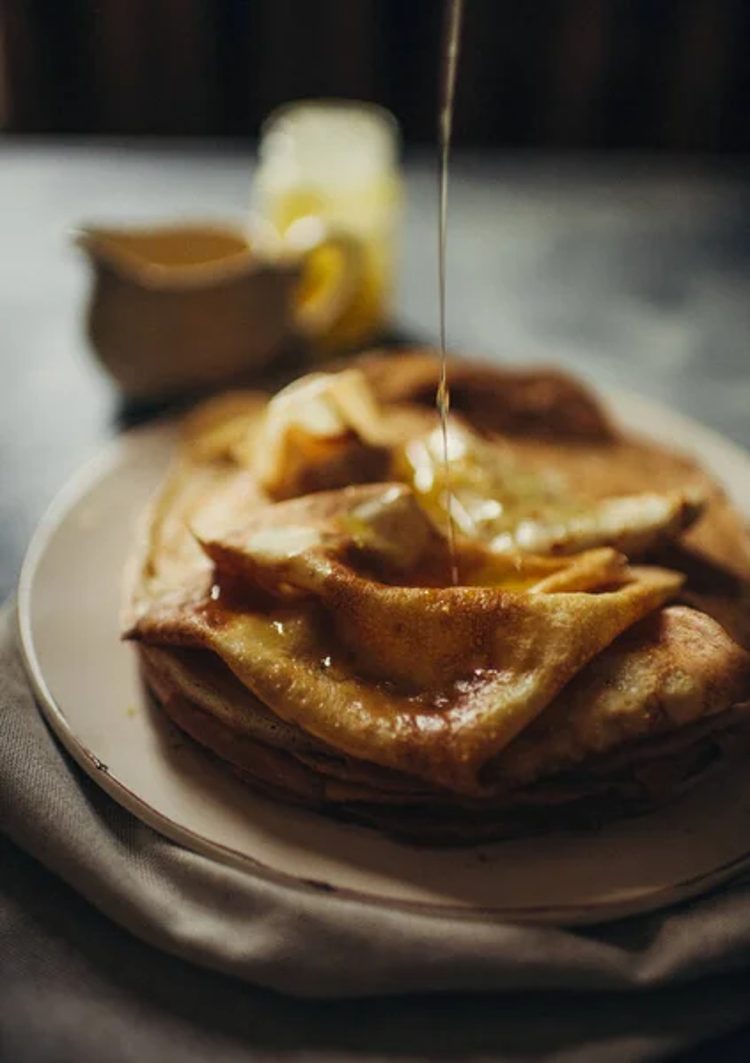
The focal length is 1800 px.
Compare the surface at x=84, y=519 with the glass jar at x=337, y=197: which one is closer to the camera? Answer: the surface at x=84, y=519
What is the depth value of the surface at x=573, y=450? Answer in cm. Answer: about 66.6 centimetres
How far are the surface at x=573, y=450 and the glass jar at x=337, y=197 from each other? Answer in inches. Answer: about 7.3 inches
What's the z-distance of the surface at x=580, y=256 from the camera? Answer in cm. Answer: about 89.0 centimetres
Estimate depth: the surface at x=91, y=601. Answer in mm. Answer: about 593 millimetres
